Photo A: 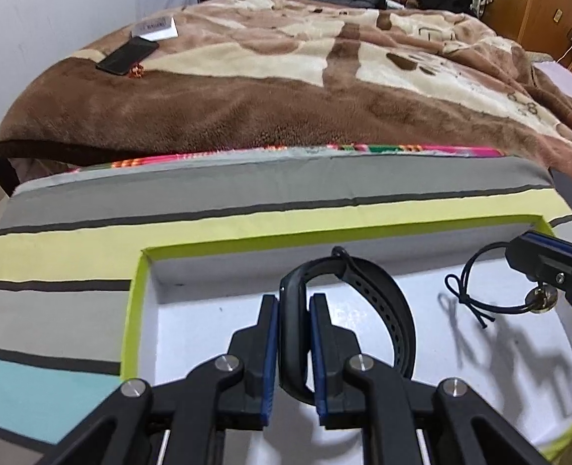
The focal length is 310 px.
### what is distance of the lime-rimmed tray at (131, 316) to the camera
I'd estimate 12.1 cm.

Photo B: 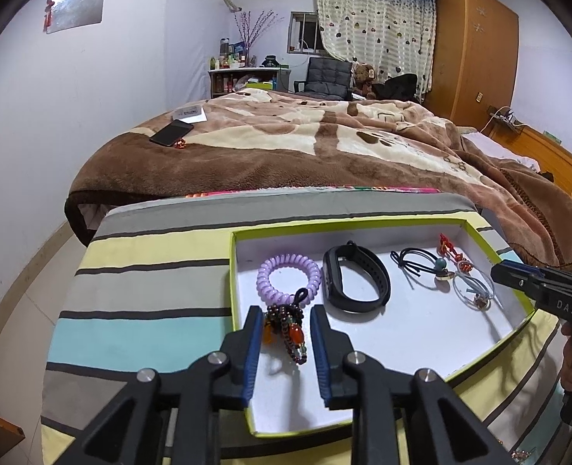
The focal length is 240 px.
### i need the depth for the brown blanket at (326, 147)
About 63.6 cm.

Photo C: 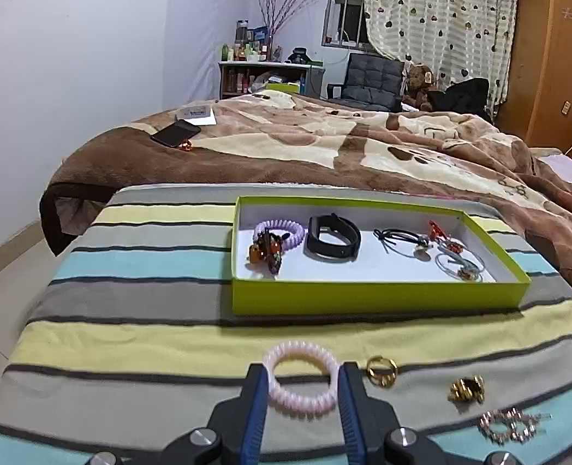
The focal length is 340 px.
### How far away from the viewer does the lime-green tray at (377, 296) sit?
Close to 24.1 cm.

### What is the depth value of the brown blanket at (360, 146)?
It's roughly 94.1 cm from the lens.

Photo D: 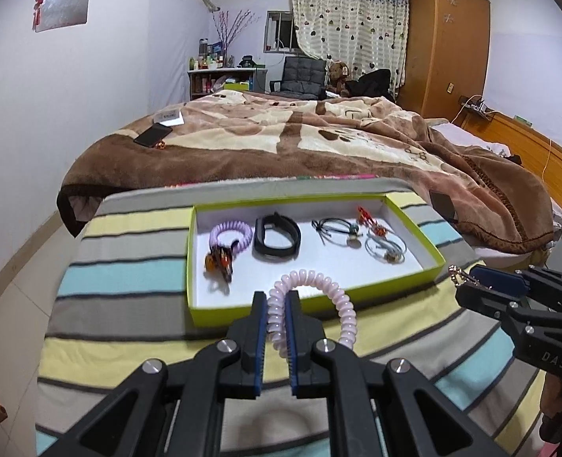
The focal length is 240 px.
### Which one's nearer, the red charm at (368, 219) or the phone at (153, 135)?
The red charm is nearer.

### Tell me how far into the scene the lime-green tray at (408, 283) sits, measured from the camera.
Looks like 23.0 cm.

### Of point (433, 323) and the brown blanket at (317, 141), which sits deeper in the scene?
The brown blanket at (317, 141).

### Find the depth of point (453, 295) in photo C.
Somewhere near 25.0 cm.

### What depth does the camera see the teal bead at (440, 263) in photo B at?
Somewhere near 20.3 cm.

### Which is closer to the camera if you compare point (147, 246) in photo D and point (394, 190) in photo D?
Closer: point (147, 246) in photo D

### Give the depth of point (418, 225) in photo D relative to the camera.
I'd say 34.6 cm.

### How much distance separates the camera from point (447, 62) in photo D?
About 123.3 cm.

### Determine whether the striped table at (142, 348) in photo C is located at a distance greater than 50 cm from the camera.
no

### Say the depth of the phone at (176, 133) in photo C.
About 86.4 cm.

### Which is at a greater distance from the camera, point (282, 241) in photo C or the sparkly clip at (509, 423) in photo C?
That would be point (282, 241) in photo C.

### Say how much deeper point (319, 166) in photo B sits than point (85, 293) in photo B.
The gap is 34.5 cm.

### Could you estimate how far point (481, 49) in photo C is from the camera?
203.8 cm, roughly.

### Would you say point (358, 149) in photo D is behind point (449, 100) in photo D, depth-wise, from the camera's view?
no

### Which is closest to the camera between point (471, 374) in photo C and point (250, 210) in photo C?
point (471, 374) in photo C

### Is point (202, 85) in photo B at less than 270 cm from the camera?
yes

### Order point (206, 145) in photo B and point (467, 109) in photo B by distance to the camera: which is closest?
It's point (206, 145) in photo B.

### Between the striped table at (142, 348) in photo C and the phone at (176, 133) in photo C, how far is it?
Just about 77.7 cm.

